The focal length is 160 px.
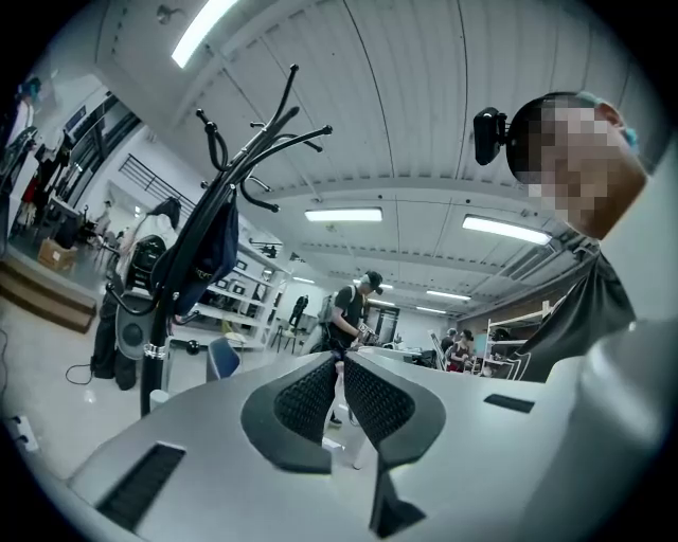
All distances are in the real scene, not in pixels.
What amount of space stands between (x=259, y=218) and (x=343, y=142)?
2487 millimetres

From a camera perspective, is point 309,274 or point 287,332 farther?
point 309,274

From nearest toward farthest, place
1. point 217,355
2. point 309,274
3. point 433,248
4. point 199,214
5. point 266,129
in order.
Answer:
point 199,214
point 266,129
point 217,355
point 433,248
point 309,274

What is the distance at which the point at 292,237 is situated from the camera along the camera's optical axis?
3.88m

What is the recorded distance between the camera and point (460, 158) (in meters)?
1.15

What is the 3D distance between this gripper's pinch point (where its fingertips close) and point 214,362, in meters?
0.89

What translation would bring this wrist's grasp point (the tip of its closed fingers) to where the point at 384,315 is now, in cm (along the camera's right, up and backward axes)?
(125.3, -116.1, -412.6)

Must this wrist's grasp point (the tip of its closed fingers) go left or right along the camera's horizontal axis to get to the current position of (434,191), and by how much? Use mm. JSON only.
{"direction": "right", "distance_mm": 1037}

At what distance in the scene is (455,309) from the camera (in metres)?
3.88

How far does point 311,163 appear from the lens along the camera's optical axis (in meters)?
1.80

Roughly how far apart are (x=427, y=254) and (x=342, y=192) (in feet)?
6.93

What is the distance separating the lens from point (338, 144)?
1471 millimetres

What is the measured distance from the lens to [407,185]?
1574 mm

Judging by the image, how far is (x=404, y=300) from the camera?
13.885 ft

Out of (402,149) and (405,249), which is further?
(405,249)

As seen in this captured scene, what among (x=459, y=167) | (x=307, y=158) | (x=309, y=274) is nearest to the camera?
(x=459, y=167)

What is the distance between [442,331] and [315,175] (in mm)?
4815

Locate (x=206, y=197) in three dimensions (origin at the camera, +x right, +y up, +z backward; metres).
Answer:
(-0.267, 0.152, -0.252)

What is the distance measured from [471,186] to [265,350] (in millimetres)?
4310

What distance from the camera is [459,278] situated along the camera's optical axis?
3261 millimetres

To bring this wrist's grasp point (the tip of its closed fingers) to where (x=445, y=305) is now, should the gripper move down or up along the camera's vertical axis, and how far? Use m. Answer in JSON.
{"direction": "down", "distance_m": 0.879}

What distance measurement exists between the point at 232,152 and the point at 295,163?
1.04 meters

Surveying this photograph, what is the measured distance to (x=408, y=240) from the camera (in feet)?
9.07

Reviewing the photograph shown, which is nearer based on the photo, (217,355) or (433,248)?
(217,355)

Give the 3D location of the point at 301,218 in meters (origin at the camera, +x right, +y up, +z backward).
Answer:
(-0.717, 1.044, -2.977)

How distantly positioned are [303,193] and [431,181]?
66.73 inches

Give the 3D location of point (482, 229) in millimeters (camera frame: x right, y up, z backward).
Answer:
(1640, 490, -1423)
